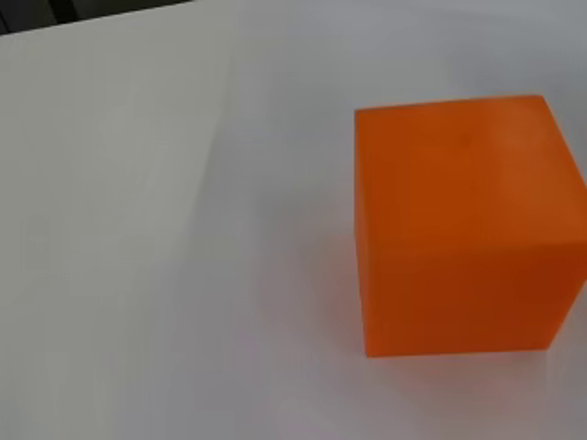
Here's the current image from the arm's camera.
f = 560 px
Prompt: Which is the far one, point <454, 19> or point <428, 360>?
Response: point <454, 19>

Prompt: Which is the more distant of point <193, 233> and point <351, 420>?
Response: point <193, 233>

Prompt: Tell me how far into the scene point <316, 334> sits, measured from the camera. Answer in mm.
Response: 310

